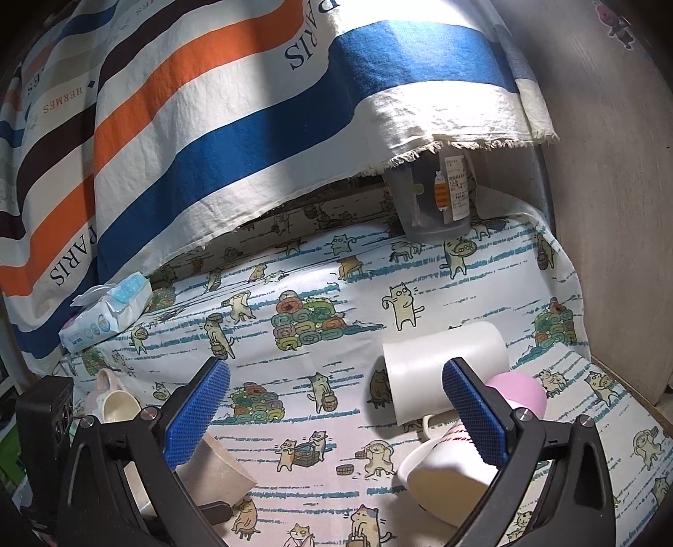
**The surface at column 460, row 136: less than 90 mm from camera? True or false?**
False.

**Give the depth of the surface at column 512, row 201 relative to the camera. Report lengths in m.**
~0.249 m.

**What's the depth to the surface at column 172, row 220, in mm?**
~274 mm.

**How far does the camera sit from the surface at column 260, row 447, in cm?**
~23.4 cm.

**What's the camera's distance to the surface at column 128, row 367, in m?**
~0.272 m.

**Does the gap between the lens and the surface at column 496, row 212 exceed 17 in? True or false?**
False.

